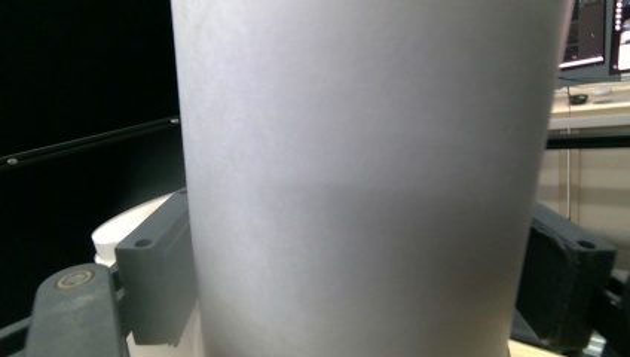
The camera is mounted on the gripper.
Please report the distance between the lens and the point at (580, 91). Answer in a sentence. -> In camera coordinates, the point at (580, 91) has a depth of 1.36 meters.
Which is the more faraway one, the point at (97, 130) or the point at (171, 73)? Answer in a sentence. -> Of the point at (97, 130) and the point at (171, 73), the one farther from the camera is the point at (171, 73).
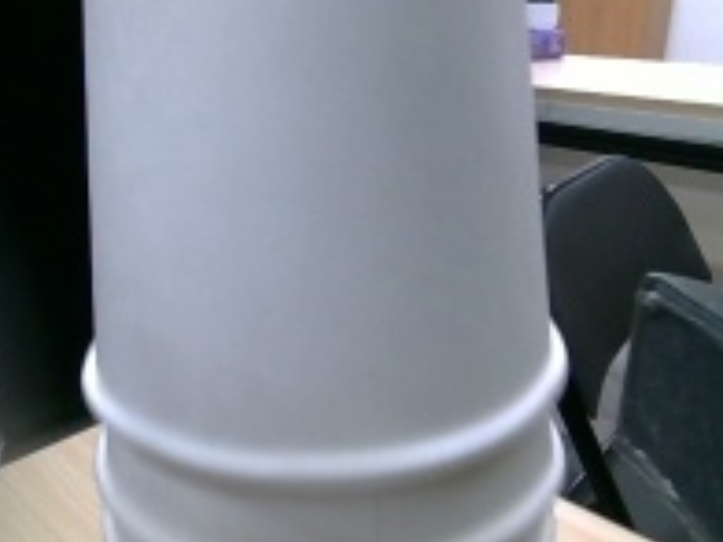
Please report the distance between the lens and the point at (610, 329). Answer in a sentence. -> In camera coordinates, the point at (610, 329) has a depth of 0.87 meters.
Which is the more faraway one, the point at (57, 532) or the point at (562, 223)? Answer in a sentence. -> Of the point at (57, 532) and the point at (562, 223), the one farther from the camera is the point at (562, 223).
